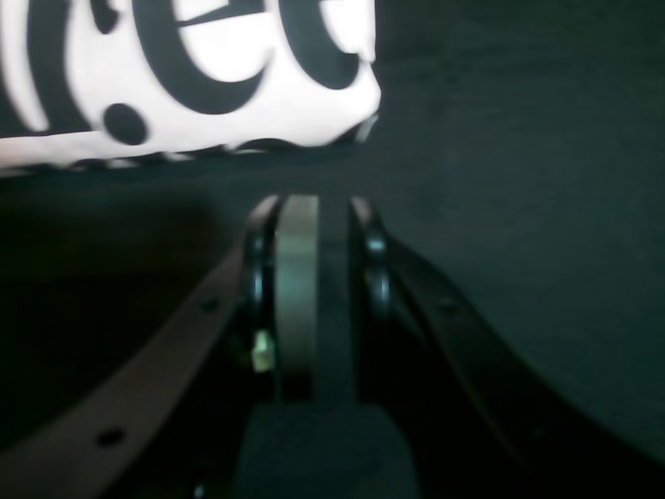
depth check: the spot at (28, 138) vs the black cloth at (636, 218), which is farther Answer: Of the two, the spot at (28, 138) and the black cloth at (636, 218), the farther is the black cloth at (636, 218).
